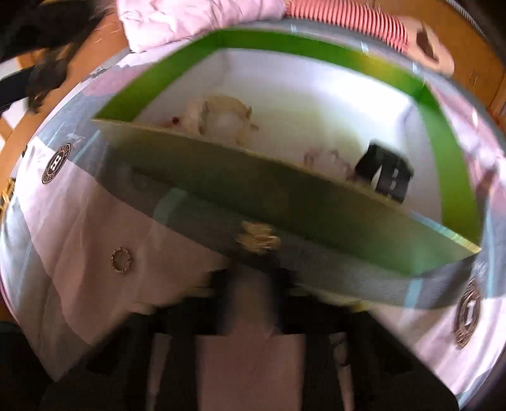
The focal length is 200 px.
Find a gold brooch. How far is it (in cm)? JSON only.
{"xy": [259, 239], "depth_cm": 13.1}
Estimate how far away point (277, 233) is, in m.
0.133
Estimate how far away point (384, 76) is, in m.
0.148
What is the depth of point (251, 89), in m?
0.211
